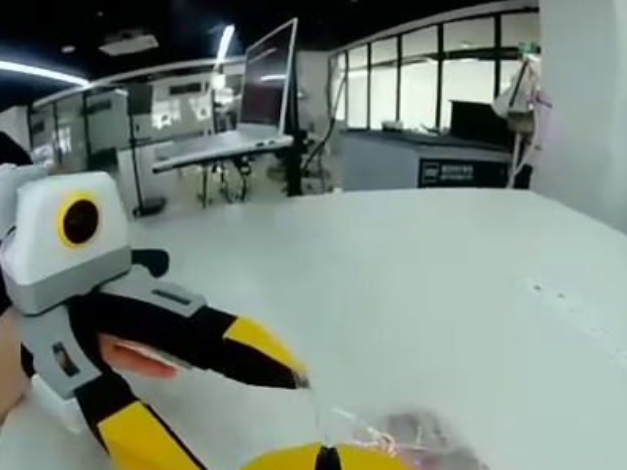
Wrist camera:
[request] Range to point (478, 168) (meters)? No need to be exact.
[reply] 2.40 meters
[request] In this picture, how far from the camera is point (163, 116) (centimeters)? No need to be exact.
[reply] 468 centimeters
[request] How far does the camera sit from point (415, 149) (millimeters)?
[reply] 2229 millimeters
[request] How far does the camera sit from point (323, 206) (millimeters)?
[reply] 667 millimeters
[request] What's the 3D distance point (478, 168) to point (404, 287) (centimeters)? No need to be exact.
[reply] 244 centimeters
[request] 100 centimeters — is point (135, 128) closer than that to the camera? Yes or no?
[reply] no
